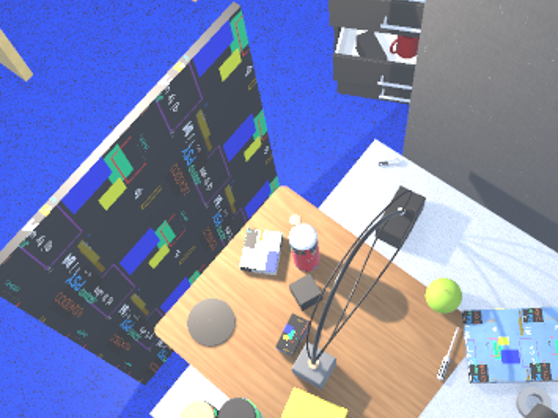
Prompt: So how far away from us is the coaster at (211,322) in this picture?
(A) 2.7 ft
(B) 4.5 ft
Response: (B)

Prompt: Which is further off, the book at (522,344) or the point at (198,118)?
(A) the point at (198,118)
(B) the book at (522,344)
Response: (A)

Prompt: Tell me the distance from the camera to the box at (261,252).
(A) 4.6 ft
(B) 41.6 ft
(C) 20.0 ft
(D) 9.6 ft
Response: (A)

